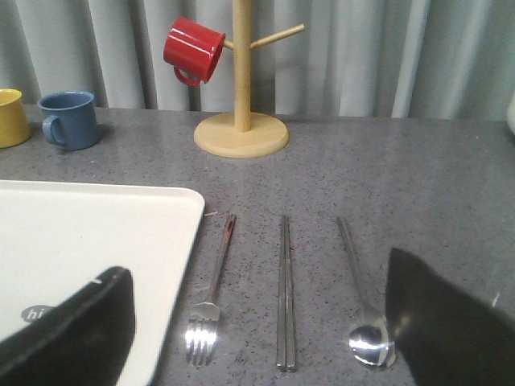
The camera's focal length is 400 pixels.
**Question:** Seen from the camera, would moving leftward make the gripper's sideways miss of the spoon at pixel (372, 347) worse?
**Answer:** yes

**Question:** Pushing the spoon at pixel (372, 347) from its right side in the image, would it travel toward the edge or the middle of the photo?
**Answer:** the middle

**Question:** From the camera's view, if a tape measure were pulled out from the fork at pixel (204, 314) to reach the gripper, which way would it extend, right or left?
**Answer:** right

**Question:** Suppose the tray at pixel (65, 231) gets nudged to the right in the picture; would it end up more centred?
**Answer:** yes

